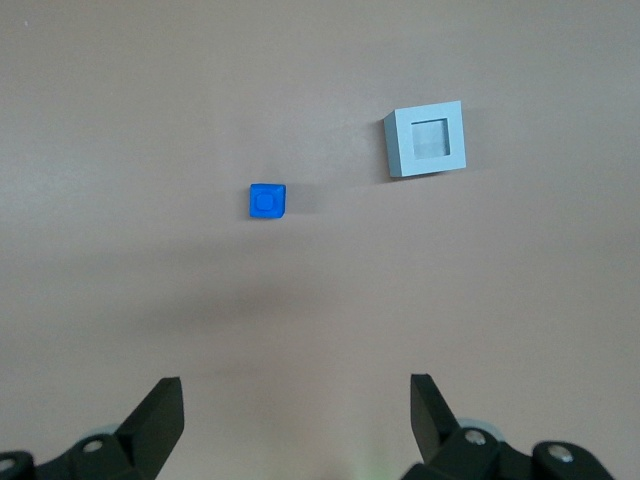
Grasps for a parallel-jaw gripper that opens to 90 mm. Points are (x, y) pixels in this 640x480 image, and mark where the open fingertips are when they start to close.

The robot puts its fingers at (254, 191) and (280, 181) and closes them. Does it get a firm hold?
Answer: No

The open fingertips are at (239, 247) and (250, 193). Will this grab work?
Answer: No

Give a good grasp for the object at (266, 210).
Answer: [[245, 198], [291, 201]]

